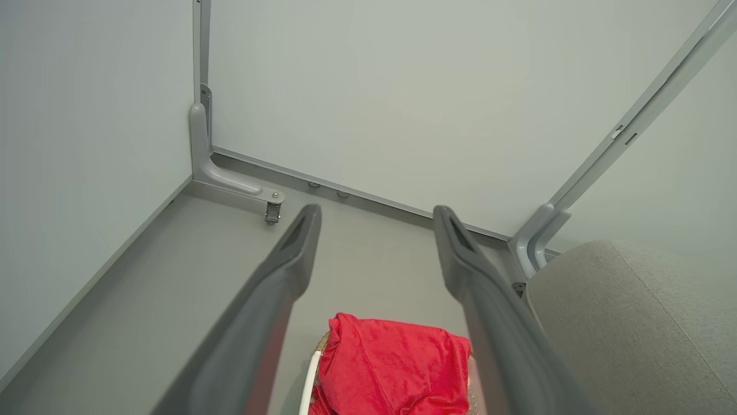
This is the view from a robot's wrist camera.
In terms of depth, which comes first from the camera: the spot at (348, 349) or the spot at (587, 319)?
the spot at (348, 349)

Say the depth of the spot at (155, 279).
56.5 centimetres

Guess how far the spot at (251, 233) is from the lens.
73.4 centimetres

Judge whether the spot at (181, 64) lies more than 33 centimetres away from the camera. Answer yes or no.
yes

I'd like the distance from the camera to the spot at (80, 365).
42.1 centimetres

